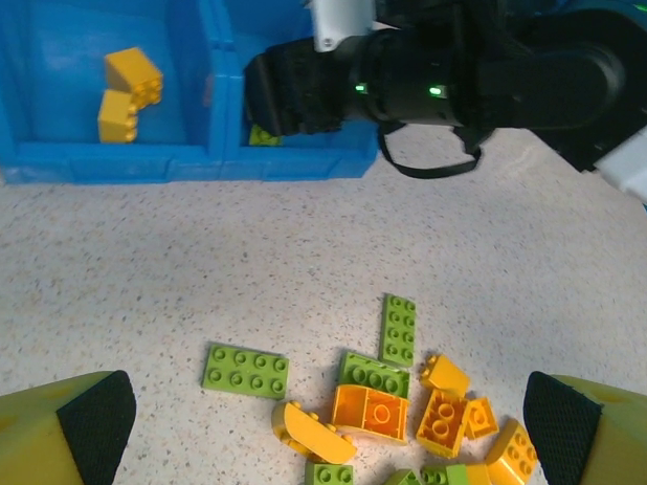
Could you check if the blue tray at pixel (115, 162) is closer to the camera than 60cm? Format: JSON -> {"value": true}
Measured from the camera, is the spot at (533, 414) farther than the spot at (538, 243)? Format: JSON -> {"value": false}
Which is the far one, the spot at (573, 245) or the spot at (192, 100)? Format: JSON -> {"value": "spot at (573, 245)"}
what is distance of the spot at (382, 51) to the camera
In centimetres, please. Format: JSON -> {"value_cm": 24.6}
